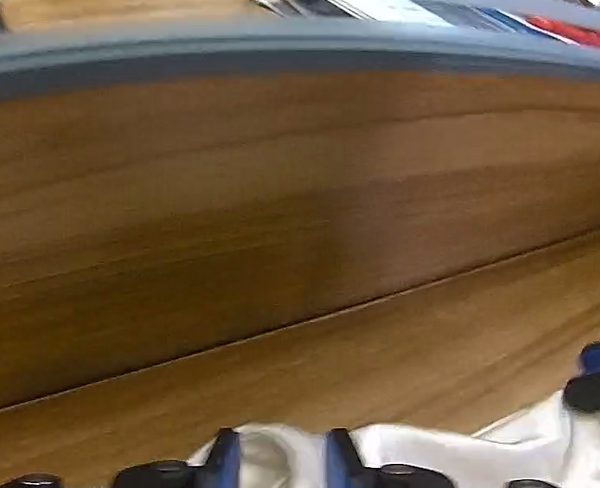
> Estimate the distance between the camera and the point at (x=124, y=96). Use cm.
15.9cm
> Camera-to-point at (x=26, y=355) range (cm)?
19.6cm
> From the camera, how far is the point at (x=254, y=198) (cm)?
21.0cm
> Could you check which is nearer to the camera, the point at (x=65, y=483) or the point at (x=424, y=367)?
the point at (x=65, y=483)
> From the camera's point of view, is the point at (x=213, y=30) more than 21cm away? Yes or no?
no
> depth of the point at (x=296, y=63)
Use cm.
18.2cm
